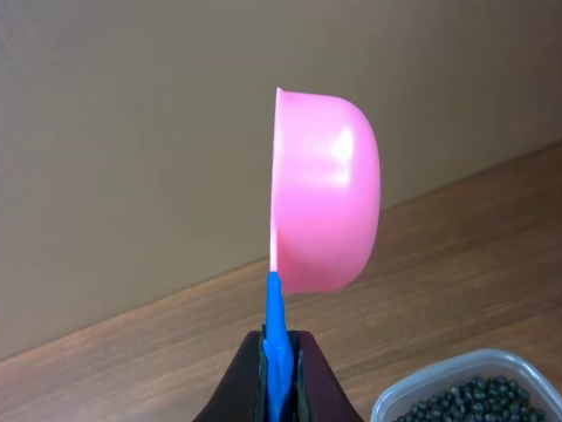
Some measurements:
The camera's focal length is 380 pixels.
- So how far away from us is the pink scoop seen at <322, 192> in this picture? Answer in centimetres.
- I'd estimate 10.5 cm.
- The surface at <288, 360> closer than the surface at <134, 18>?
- Yes.
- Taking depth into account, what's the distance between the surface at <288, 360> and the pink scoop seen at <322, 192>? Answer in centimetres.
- Straight line: 4.6 cm.
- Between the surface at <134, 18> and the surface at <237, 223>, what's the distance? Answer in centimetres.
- 29.9 cm or so.
